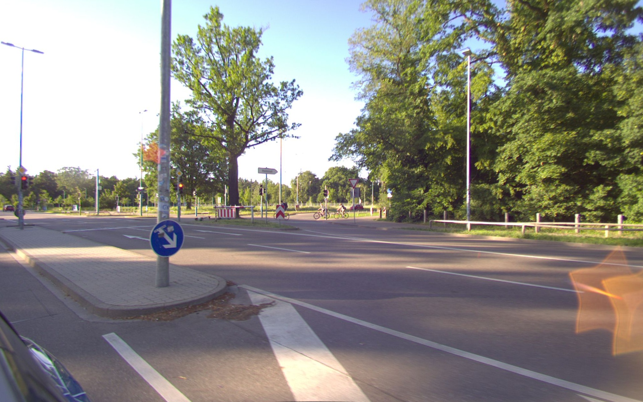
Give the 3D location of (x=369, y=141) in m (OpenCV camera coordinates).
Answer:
(3.64, -3.93, 23.00)

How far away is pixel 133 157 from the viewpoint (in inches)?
2885

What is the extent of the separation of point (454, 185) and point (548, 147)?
6445 millimetres

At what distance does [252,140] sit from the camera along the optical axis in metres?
28.7

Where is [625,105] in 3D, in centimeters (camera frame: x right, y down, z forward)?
(1535, -456, 1662)

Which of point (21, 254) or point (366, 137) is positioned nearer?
point (21, 254)

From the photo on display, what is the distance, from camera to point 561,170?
676 inches

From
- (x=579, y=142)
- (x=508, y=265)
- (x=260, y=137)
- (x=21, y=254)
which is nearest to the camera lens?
(x=508, y=265)

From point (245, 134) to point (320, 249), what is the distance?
64.0ft

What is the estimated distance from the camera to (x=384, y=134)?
22.0m

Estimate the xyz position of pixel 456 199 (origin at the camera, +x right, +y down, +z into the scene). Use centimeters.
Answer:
(943, -1, 2244)

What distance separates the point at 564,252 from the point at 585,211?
10.5m

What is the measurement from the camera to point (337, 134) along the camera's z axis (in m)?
23.9

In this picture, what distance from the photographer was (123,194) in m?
76.0

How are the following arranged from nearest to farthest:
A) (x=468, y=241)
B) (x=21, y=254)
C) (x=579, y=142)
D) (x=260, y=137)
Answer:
(x=21, y=254)
(x=468, y=241)
(x=579, y=142)
(x=260, y=137)

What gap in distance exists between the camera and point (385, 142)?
77.7 ft

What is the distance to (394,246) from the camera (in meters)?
11.0

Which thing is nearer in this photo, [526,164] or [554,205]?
[554,205]

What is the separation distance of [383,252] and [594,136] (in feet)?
55.7

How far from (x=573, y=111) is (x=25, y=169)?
104 ft

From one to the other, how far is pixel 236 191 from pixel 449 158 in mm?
60138

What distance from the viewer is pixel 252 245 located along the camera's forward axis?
1156 centimetres
